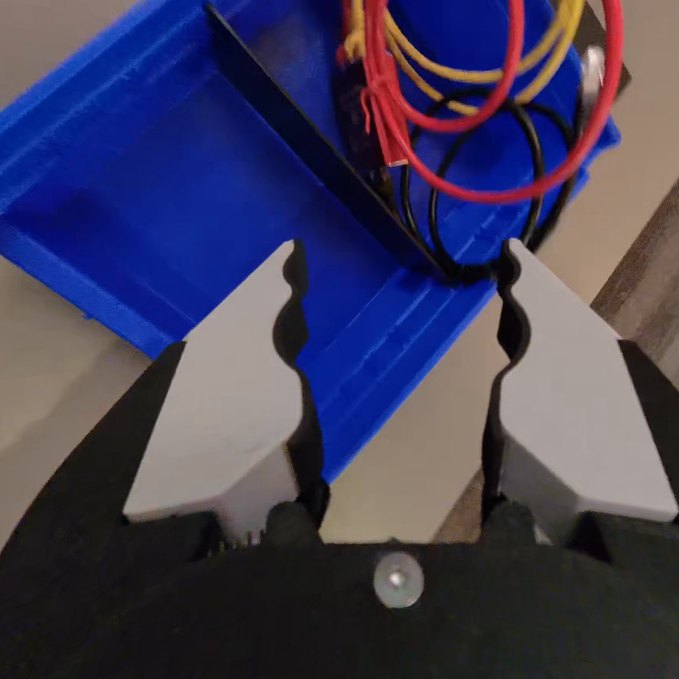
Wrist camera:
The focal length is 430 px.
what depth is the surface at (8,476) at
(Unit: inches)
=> About 12.2 inches
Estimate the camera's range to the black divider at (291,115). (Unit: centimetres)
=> About 22.2 centimetres
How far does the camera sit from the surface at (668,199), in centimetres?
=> About 123.0 centimetres
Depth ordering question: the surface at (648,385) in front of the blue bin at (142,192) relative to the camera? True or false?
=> True
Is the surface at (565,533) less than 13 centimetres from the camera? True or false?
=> True
